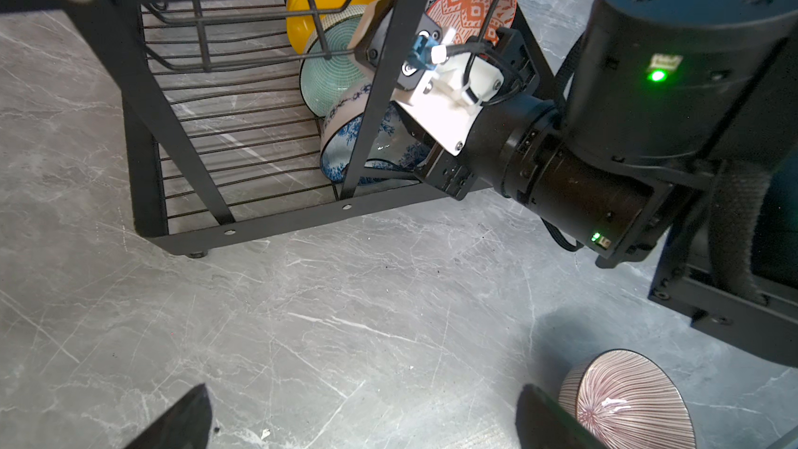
[request] Choose left or right: which side of the dish rack located at (231, 147) is the hand on in the photo?
[a] right
[b] left
[reply] a
[request] If the blue-and-white floral bowl located at (397, 153) had to go to where the dish rack located at (231, 147) is, what would the move be in the camera's left/right, up/down and forward/back directions?
[a] left by 171 millimeters, up by 4 millimeters, back by 5 millimeters
[b] right by 171 millimeters, up by 4 millimeters, back by 5 millimeters
[reply] a
